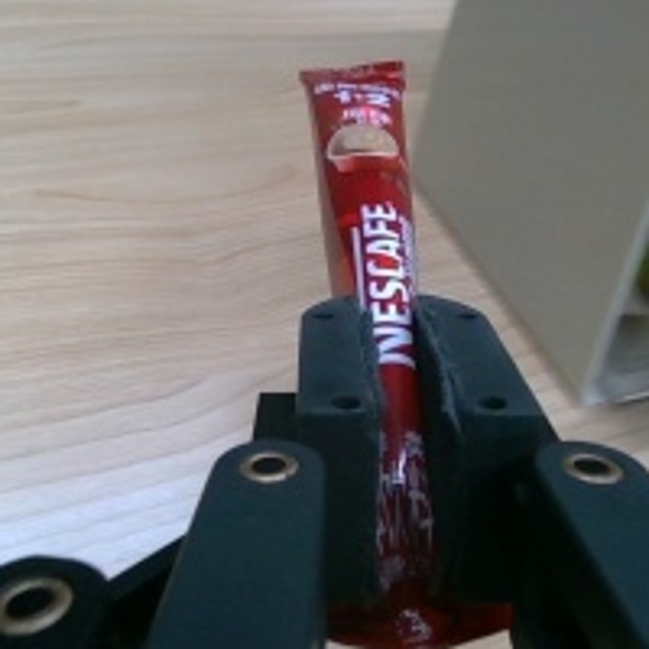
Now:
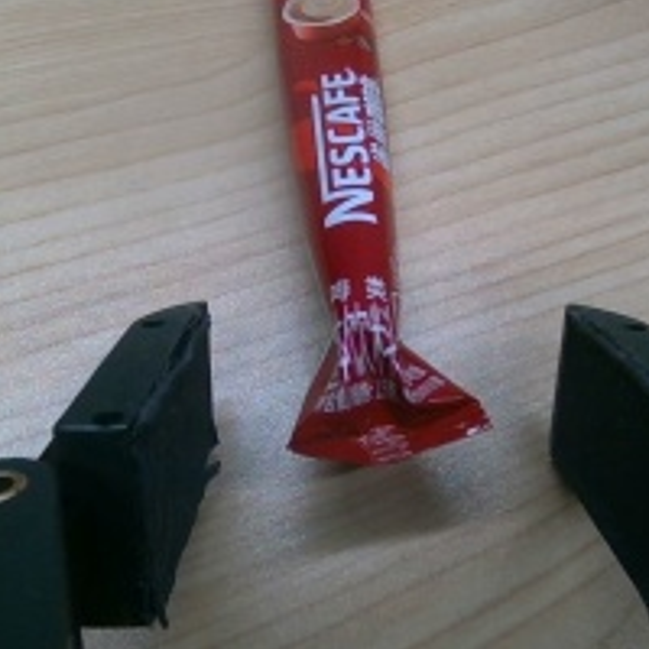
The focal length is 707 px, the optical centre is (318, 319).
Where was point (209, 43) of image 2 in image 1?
[172, 364]
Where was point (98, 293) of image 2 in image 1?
hidden
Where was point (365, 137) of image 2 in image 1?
moved
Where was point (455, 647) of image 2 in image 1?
out of view
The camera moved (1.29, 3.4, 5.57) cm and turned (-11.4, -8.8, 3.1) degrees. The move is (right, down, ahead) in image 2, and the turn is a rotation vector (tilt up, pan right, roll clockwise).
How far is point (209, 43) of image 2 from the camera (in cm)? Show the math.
Same point in image 1: (172, 364)
Lens distortion: small
Corrected for the turn = (172, 364) rotated by (11.4, 8.8, -3.1) degrees = (281, 228)
Parallax in y = 228 - 43 = 185 px
Pixels from centre = 228 - 319 = -91 px
Depth = (focal length * move down - pixels from centre * move ahead) / parallax = (707 * 3.4 - (-91) * 5.57) / 185 = (2403.8 - (-506.87)) / 185 = 2910.67 / 185 = 15.7 cm
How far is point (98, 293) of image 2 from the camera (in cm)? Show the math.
Same point in image 1: hidden, so can't triangulate
Depth: about 12.3 cm
